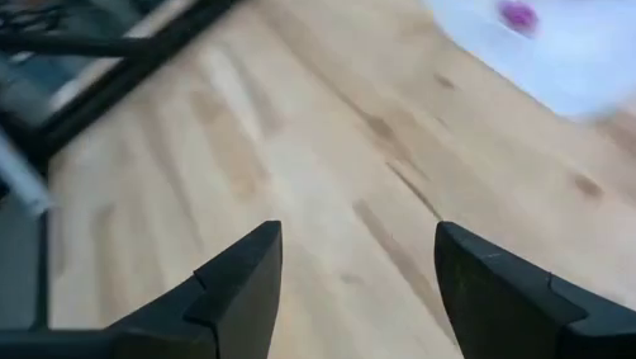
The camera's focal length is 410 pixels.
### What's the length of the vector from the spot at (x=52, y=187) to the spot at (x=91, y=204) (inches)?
4.6 in

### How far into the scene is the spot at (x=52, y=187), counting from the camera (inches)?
22.6 in

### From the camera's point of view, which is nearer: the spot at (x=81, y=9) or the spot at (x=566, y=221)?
the spot at (x=566, y=221)

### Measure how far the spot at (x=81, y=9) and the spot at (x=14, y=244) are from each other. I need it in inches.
54.3 in

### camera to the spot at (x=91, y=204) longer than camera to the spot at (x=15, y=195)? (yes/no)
no

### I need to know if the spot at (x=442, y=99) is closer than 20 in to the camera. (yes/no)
yes

